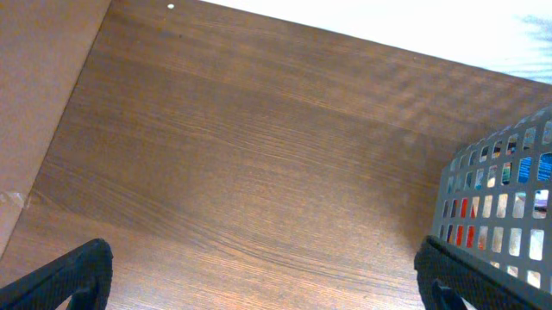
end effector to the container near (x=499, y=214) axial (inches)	6.4
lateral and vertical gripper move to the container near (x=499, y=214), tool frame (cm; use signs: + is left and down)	(-23.2, 11.0)
